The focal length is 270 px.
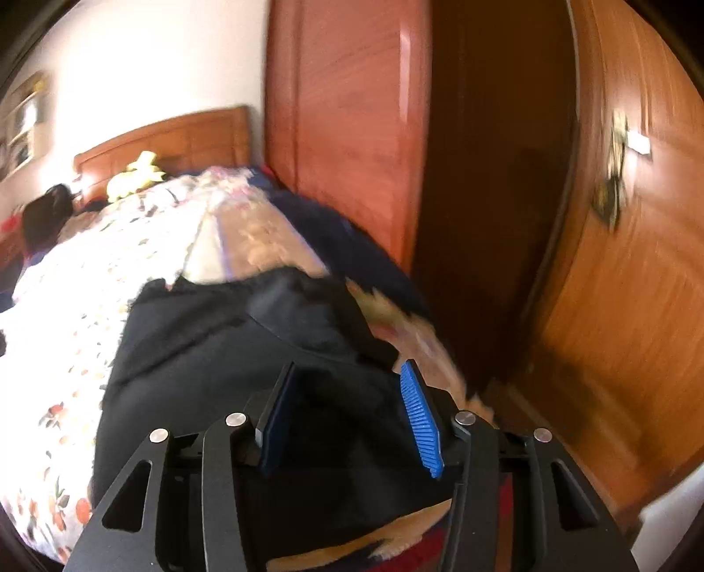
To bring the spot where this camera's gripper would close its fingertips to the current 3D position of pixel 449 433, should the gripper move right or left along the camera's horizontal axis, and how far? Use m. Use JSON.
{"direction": "right", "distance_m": 0.028}

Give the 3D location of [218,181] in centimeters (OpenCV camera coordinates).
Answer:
(-77.0, -67.5, 131.3)

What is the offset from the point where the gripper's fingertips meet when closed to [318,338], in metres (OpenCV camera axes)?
(-0.020, -0.014, 0.024)

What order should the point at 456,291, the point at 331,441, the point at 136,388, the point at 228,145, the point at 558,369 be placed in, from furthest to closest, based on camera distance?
the point at 228,145 > the point at 558,369 > the point at 456,291 > the point at 136,388 > the point at 331,441

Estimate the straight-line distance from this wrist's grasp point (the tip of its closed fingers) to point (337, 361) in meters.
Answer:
0.017

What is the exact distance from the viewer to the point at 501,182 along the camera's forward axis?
420mm

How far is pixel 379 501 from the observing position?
96 mm

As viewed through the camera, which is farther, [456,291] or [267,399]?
[456,291]

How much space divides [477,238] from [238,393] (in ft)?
1.579

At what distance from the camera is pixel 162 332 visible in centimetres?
18.5

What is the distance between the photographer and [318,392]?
127 millimetres

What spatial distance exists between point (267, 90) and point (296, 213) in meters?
1.239

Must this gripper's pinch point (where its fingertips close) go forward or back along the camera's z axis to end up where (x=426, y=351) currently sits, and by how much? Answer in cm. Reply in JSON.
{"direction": "forward", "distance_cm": 18.9}

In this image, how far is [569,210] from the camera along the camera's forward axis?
546 mm

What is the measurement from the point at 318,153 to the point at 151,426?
2.502ft

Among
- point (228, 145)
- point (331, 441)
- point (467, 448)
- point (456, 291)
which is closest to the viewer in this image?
point (467, 448)

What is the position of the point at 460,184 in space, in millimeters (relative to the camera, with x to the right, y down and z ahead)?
(173, -184, 379)

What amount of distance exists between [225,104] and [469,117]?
6.450ft

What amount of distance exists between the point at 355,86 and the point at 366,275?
396 millimetres

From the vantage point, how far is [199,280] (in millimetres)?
410

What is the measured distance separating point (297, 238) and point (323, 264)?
110mm

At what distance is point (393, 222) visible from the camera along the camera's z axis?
1.458ft

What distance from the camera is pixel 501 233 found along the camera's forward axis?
19.69 inches

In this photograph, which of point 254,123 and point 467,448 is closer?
point 467,448

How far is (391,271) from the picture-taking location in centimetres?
42.7

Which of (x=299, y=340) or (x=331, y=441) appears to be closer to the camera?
(x=331, y=441)

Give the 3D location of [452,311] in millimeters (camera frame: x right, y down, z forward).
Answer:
(217, 27, 559)
